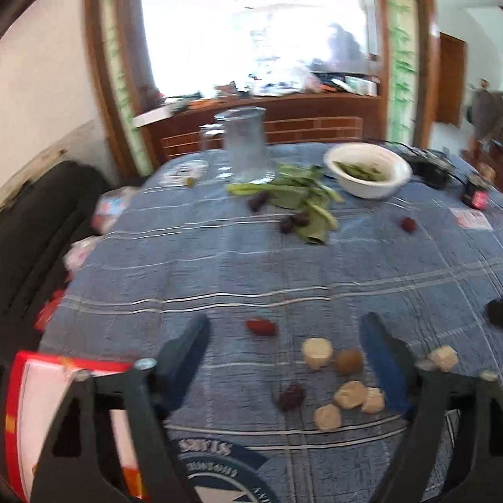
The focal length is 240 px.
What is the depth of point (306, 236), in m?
0.33
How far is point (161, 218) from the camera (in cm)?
39.3
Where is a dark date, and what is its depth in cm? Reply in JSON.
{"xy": [291, 395], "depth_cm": 17.5}
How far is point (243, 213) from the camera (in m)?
0.38
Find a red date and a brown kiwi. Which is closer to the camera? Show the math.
Red date: at (262, 327), depth ~ 22.9 cm
Brown kiwi: at (349, 360), depth ~ 19.0 cm
Comparison: 19.0 < 22.9
Closer: brown kiwi
